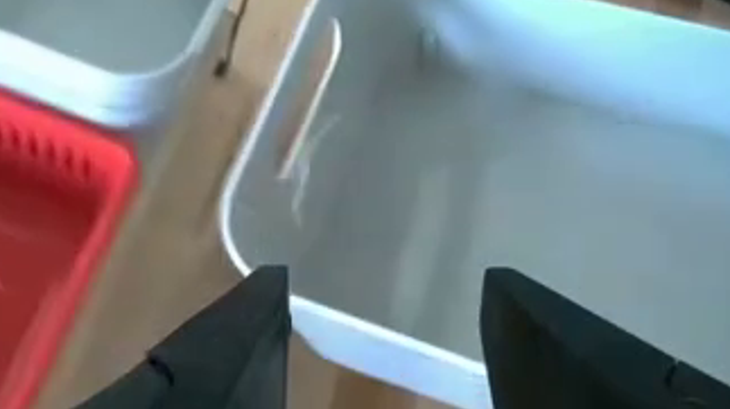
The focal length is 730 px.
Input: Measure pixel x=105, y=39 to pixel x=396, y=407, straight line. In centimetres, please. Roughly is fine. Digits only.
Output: 24
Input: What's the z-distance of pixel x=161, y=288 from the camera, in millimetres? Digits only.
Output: 361
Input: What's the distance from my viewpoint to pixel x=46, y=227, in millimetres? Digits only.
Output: 329
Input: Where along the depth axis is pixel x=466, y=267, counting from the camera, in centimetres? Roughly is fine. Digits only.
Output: 35
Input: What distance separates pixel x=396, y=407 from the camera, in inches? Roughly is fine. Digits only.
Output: 15
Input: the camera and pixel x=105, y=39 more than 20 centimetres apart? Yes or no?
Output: yes
